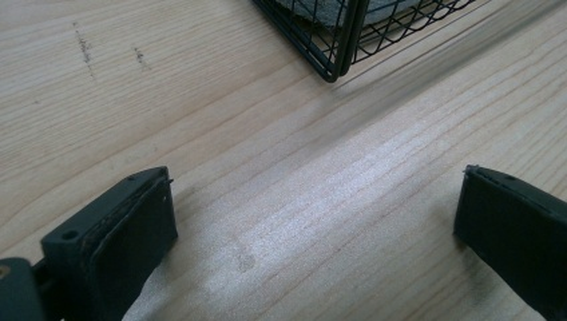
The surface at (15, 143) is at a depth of four inches.
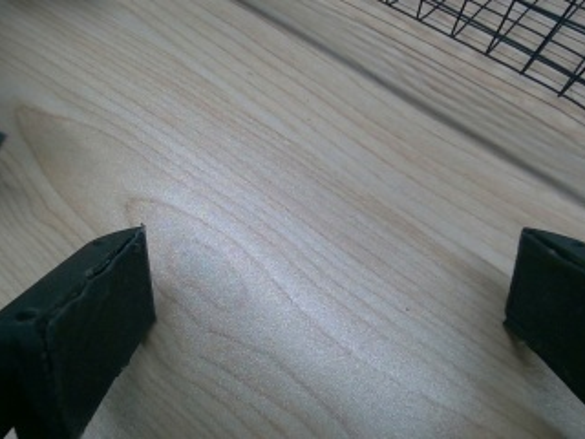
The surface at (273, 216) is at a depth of four inches.
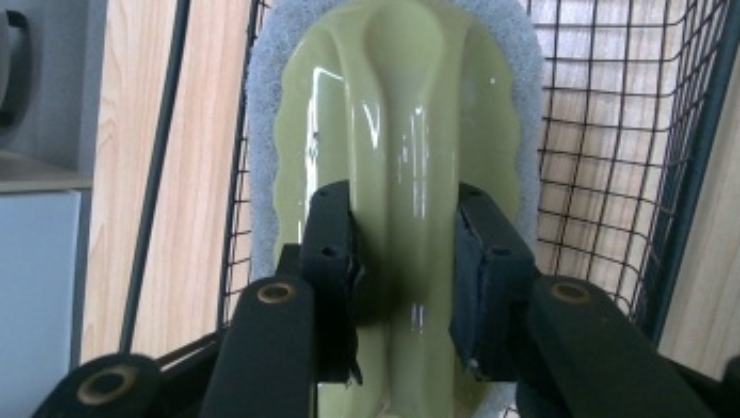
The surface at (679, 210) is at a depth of four inches.
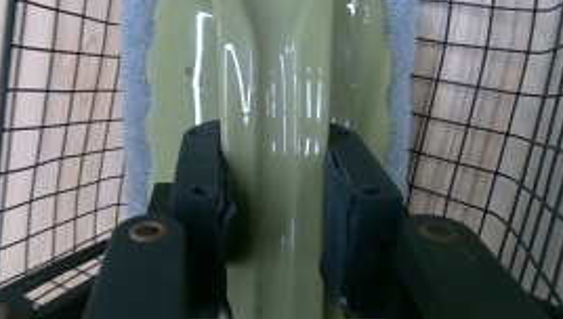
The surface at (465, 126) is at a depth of six inches.
